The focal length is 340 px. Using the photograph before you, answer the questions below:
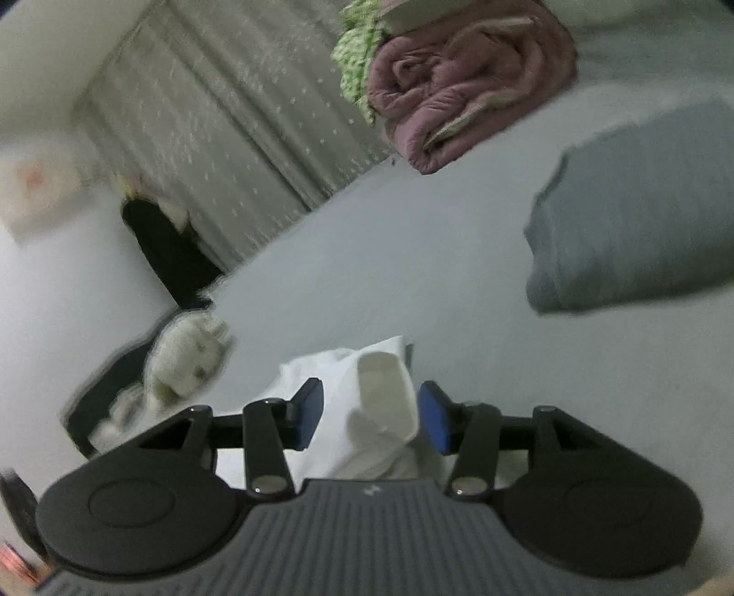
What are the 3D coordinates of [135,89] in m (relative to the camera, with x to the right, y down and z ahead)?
(-1.752, -1.607, 1.693)

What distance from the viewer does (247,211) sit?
2.217 meters

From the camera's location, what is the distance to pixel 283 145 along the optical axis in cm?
198.9

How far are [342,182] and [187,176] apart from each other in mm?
1140

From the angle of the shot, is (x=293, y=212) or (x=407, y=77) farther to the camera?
(x=293, y=212)

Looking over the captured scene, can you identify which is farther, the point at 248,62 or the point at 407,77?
the point at 248,62

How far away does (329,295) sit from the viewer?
494 millimetres

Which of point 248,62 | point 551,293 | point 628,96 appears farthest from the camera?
point 248,62

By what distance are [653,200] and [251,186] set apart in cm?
233.9

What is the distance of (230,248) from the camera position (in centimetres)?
236.5

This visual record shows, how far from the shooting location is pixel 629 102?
0.321m

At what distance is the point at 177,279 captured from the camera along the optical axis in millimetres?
2227

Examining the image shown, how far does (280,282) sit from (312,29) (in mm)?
1876

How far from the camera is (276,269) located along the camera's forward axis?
910mm

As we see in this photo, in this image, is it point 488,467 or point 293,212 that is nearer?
point 488,467

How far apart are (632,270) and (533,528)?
178mm

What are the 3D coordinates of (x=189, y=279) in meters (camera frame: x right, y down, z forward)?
(-1.336, -0.195, 2.263)

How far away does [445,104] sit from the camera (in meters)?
0.600

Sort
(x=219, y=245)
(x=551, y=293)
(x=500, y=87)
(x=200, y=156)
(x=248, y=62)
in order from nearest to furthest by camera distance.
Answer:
(x=551, y=293)
(x=500, y=87)
(x=248, y=62)
(x=200, y=156)
(x=219, y=245)

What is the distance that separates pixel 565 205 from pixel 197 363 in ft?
1.845

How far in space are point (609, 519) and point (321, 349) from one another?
354 mm

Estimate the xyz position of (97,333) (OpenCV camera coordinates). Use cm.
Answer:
(-169.8, 17.2, 162.3)

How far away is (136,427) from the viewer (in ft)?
2.229
